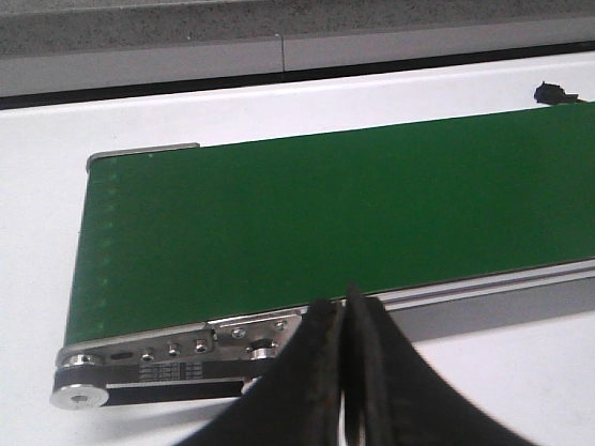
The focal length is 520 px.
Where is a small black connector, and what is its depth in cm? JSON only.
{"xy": [550, 93], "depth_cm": 54.9}
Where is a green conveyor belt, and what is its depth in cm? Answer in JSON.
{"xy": [198, 234], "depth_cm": 33.8}
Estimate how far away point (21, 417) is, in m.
0.325
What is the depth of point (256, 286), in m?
0.313
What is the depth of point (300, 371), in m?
0.085
